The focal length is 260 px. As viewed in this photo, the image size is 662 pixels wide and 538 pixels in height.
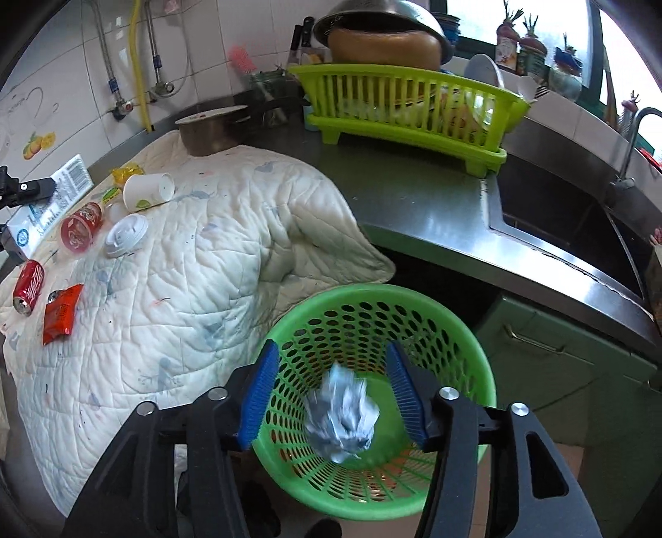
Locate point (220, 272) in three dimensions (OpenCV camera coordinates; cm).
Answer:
(-12.4, -1.1, 27.0)

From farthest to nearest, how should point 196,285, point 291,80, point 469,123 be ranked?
point 291,80 → point 469,123 → point 196,285

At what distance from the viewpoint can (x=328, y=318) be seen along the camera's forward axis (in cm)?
32.6

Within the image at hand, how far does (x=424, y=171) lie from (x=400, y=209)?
5.41 inches

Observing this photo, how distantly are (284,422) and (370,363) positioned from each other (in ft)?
0.675

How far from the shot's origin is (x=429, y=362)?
0.338 meters

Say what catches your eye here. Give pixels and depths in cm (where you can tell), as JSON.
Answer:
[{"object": "steel pot", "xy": [209, 130], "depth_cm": 44.3}, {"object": "orange snack wrapper", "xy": [61, 312]}, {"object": "red cola can", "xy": [27, 286]}, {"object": "white lid", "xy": [125, 236], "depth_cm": 29.5}, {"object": "crumpled grey paper ball", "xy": [341, 418]}, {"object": "paper cup", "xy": [148, 190], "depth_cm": 33.1}]

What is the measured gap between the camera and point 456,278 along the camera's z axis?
319 millimetres

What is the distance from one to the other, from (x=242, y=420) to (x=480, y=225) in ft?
1.135

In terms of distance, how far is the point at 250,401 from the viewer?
0.078 meters

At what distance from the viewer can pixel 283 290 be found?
44.6cm

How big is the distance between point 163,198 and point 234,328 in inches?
10.25

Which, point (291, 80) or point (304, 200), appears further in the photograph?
point (291, 80)

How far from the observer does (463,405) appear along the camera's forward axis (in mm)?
66

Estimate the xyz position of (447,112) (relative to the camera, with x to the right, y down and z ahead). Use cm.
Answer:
(19.5, -27.9, 32.0)

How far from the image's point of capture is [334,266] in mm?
410

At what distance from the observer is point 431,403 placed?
0.239 ft

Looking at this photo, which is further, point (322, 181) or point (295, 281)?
point (295, 281)
